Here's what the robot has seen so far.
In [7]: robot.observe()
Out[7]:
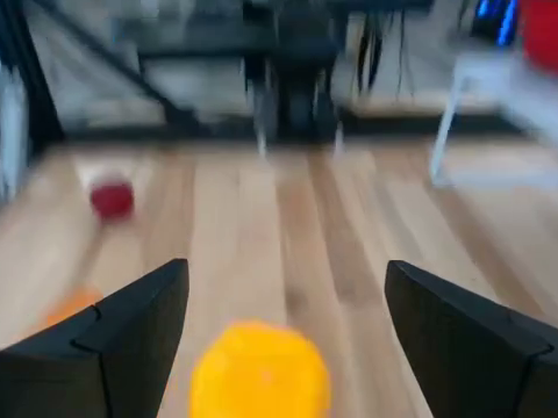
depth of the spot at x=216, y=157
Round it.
The camera is 51 cm from the spot at x=216, y=157.
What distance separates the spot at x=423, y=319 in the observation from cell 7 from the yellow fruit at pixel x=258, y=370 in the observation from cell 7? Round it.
The distance is about 11 cm.
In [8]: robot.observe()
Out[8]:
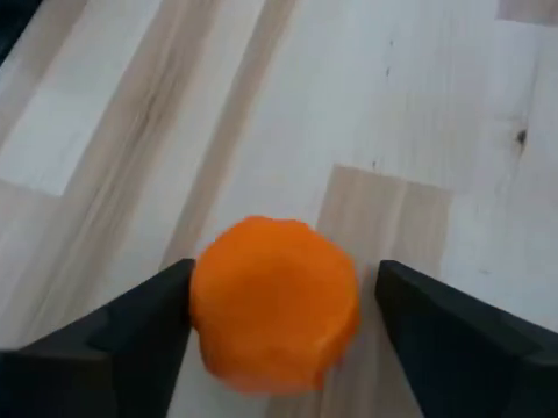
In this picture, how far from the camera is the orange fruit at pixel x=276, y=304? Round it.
I'd say 8 cm.
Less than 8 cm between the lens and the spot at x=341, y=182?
no
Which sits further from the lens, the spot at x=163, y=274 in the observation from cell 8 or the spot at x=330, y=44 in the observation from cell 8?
The spot at x=330, y=44 in the observation from cell 8 sits farther back.
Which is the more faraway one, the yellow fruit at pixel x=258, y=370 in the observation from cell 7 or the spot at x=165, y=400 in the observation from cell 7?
The spot at x=165, y=400 in the observation from cell 7 is more distant.
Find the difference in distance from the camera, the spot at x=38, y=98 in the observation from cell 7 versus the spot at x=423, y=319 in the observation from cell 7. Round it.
Around 39 cm, I think.
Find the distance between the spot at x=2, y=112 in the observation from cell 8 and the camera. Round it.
Close to 13 cm.
